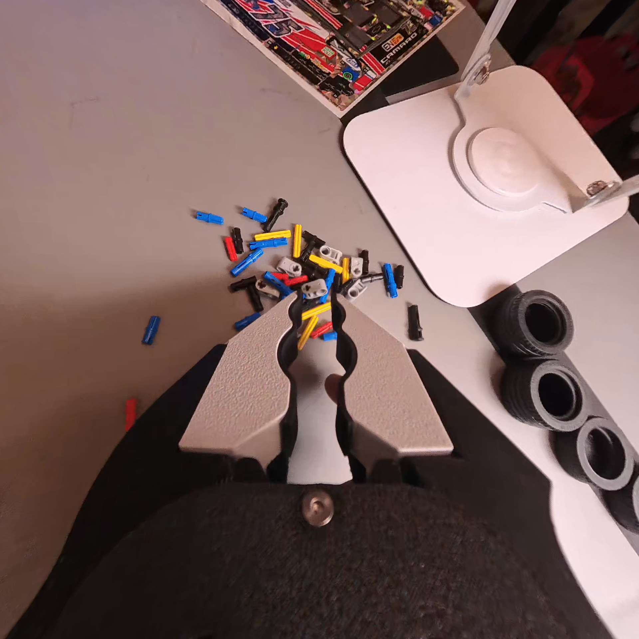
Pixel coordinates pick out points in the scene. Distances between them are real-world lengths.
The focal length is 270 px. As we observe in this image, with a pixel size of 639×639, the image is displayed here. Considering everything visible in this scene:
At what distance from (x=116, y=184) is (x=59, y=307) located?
82 millimetres

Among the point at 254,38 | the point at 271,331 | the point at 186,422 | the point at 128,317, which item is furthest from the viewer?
the point at 254,38

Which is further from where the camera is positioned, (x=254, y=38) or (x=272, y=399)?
(x=254, y=38)

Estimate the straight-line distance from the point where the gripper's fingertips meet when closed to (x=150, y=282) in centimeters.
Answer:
10.1

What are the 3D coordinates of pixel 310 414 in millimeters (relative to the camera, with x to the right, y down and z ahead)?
(-5, 56, 158)

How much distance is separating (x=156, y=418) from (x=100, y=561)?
0.03 m

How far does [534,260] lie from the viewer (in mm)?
205

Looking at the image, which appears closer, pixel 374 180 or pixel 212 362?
pixel 212 362

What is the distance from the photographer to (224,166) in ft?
0.60

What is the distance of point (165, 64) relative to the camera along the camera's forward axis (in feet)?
0.63

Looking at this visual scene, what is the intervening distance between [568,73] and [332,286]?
147.0cm

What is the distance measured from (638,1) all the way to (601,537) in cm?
195.9

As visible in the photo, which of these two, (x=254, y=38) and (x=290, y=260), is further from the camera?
(x=254, y=38)

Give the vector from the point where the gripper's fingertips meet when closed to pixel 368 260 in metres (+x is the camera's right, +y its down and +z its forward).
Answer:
(0.034, -0.027, 0.033)

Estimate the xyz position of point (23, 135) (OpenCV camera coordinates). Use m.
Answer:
(-0.182, -0.113, 0.165)

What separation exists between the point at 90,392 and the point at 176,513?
0.13m

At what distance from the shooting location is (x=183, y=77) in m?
0.19

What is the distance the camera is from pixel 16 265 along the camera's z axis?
14.9cm

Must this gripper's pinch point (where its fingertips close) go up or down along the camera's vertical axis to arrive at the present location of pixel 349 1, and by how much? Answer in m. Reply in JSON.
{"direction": "up", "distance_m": 0.267}

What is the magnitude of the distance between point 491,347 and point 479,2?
2.15 meters

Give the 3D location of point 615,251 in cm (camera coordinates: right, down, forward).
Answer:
(24.8, -5.7, 22.5)

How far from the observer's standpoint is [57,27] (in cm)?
18.4

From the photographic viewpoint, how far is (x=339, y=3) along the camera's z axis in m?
0.23

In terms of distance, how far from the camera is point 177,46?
0.20 m

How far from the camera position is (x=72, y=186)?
16.3 cm

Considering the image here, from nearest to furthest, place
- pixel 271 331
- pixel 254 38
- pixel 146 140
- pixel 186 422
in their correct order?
pixel 186 422 < pixel 271 331 < pixel 146 140 < pixel 254 38

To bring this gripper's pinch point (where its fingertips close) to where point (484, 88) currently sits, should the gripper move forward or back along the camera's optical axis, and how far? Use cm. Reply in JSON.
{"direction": "forward", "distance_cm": 7.9}
